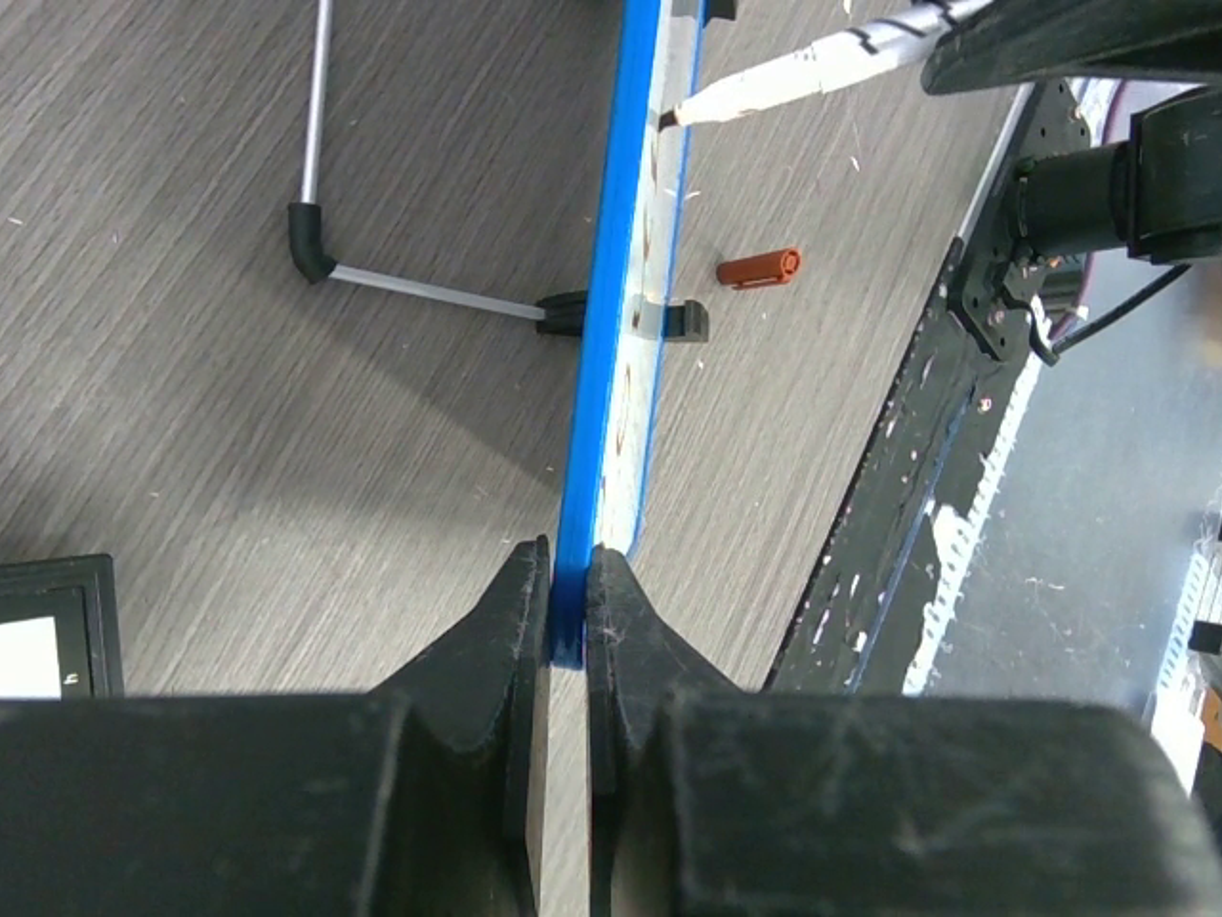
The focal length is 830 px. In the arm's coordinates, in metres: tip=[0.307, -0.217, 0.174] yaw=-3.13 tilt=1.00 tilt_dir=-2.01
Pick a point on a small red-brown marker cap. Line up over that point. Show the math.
Small red-brown marker cap: pixel (770, 268)
Spot straight below the gripper: (303, 511)
Offset right in the picture ≈ 0.193 m
Offset up in the picture ≈ 0.101 m
Picture right, in the arm's axes = (cos(yaw), sin(yaw)) = (cos(-3.13), sin(-3.13)) = (-1.000, -0.012)
Picture up, in the arm's axes = (-sin(yaw), cos(yaw)) = (0.012, -1.000)
Move = offset right * picture right + offset up * picture up = 0.193 * (-1.000, -0.012) + 0.101 * (0.012, -1.000) = (-0.192, -0.103) m
New position = tip + move = (0.307, -0.217) + (-0.192, -0.103) = (0.115, -0.320) m
Length of the move = sqrt((-0.192)^2 + (-0.103)^2) = 0.218 m
Lined up before the move (within 0.02 m)? 0.218 >= 0.02, so no
